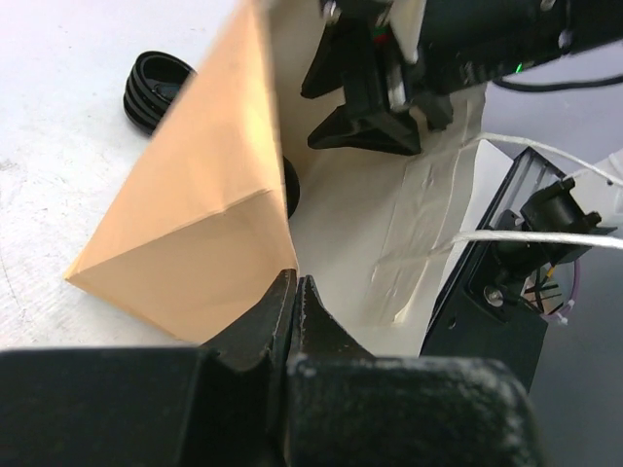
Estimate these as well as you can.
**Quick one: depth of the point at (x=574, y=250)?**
Roughly 46.0cm.

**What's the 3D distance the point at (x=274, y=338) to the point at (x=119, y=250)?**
Roughly 17.0cm.

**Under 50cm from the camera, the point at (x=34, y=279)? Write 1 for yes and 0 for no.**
1

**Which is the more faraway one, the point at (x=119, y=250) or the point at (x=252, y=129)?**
The point at (x=119, y=250).

